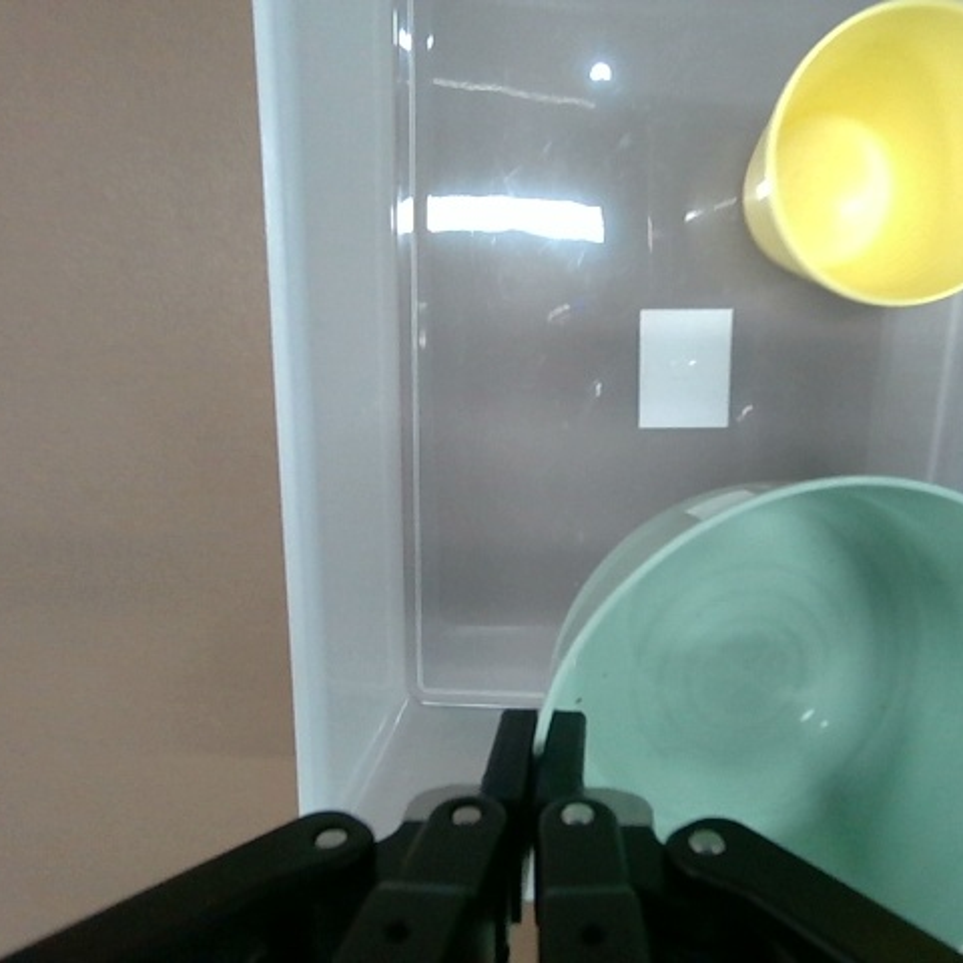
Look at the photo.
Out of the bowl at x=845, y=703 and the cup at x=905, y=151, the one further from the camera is the cup.
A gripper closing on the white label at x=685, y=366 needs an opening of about 4 centimeters.
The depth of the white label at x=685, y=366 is 30 centimeters.
